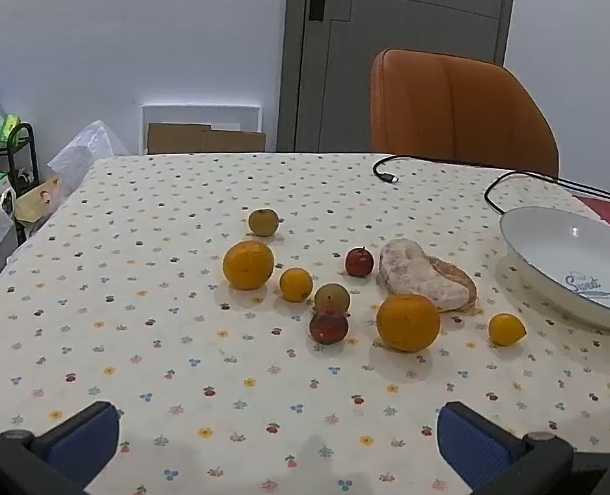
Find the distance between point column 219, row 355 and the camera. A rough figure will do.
about 1 ft
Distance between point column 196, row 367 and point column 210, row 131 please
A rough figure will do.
about 5 ft
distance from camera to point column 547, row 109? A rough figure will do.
about 5 ft
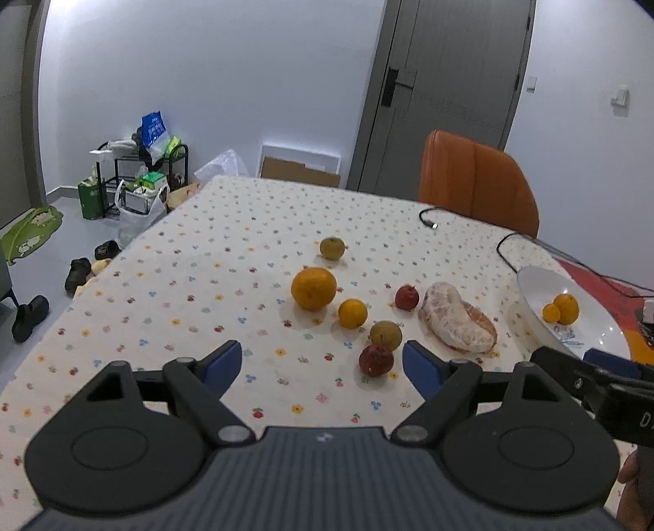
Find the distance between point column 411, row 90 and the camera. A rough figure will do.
about 5 ft
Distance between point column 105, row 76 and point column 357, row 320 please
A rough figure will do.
about 8 ft
